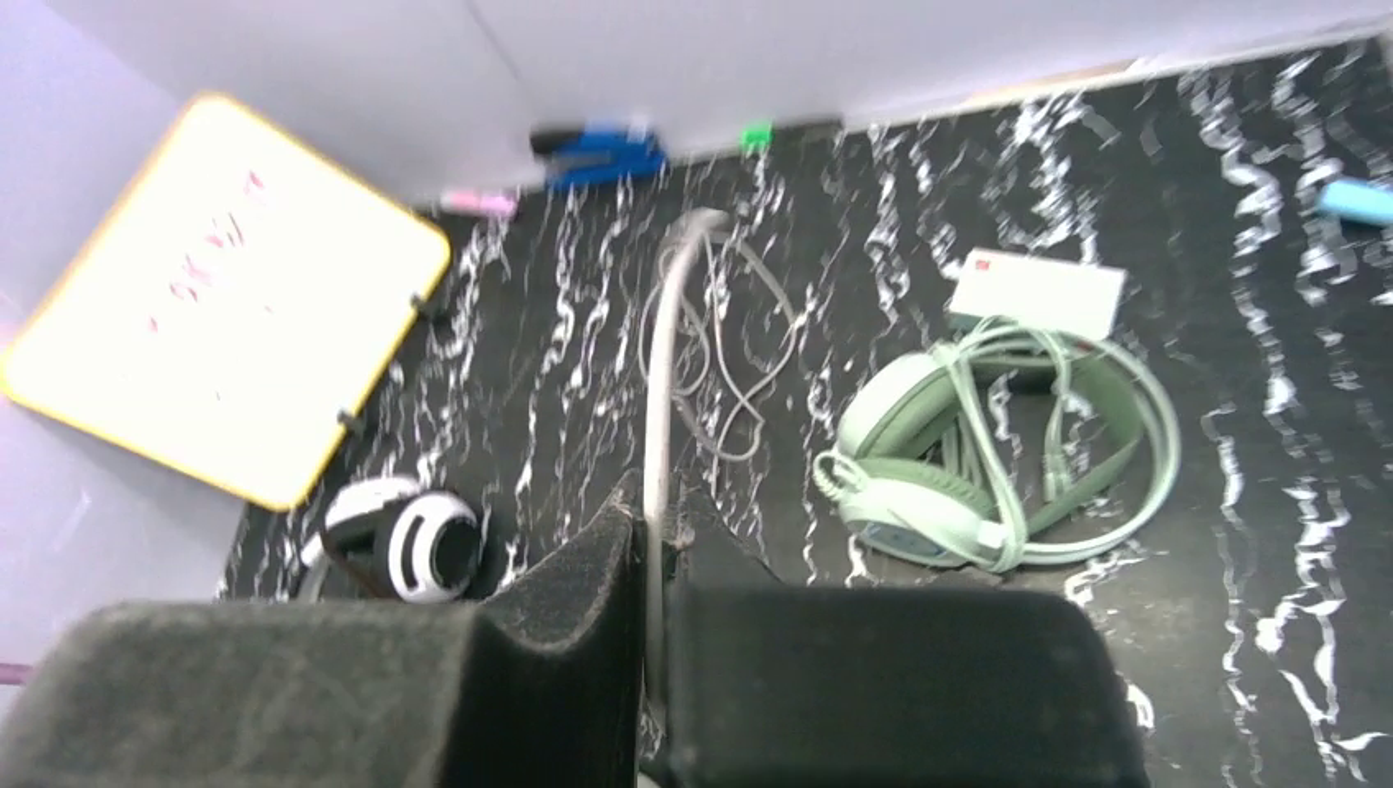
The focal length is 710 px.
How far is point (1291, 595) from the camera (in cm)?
44.1
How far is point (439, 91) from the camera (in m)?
0.762
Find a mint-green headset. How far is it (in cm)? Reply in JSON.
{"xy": [935, 513], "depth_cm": 44.7}
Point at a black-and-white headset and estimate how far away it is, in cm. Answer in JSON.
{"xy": [398, 517], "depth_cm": 60.3}
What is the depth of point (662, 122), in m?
0.764
